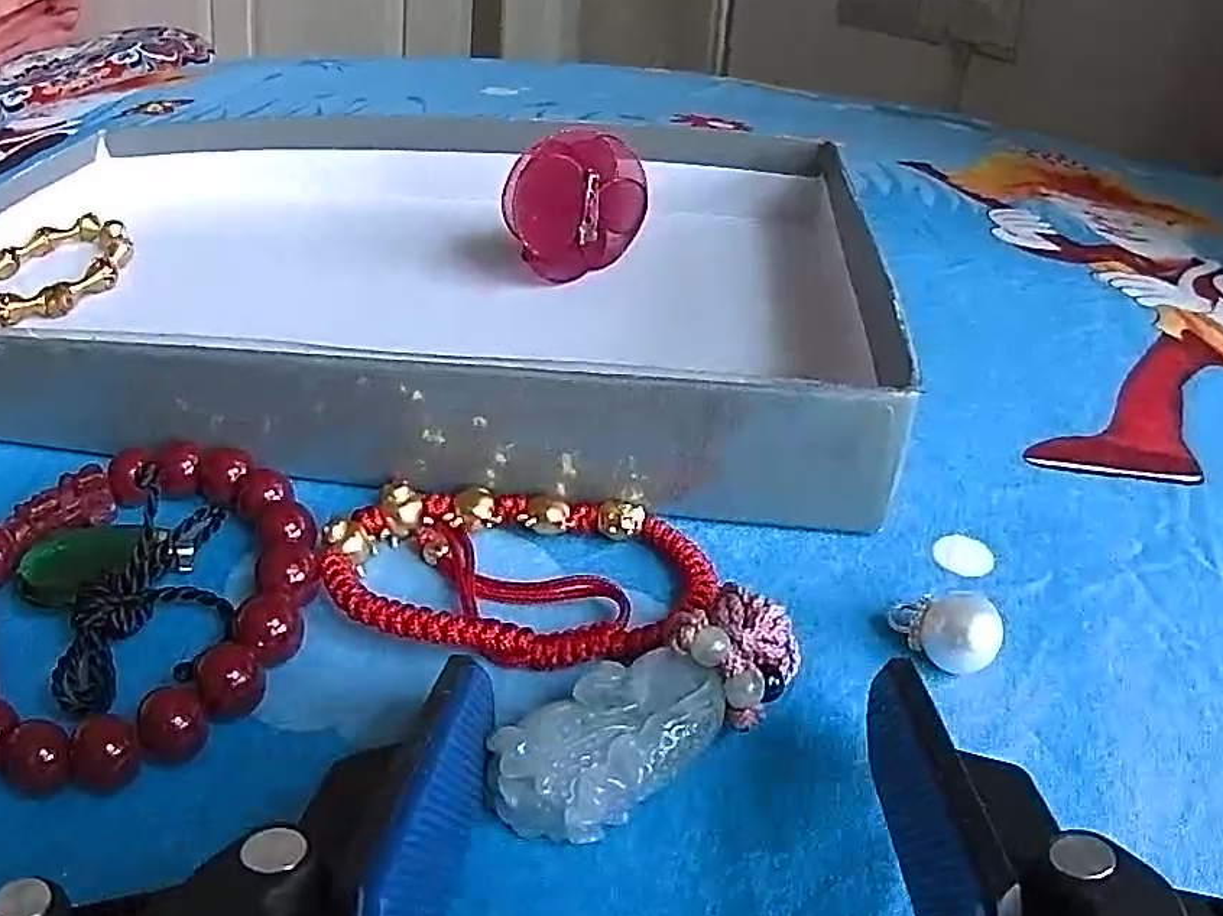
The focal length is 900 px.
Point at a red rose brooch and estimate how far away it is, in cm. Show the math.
Pixel: (577, 210)
Endpoints: (545, 135), (608, 266)
Apparent span = sqrt((608 - 545)^2 + (266 - 135)^2) = 145 px
True span ≈ 4.2 cm
Distance from the camera = focal length * true span / apparent span = 900 * 4.2 / 145 = 26.1 cm
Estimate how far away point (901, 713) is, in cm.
10.5
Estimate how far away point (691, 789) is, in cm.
12.3
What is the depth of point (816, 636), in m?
0.150
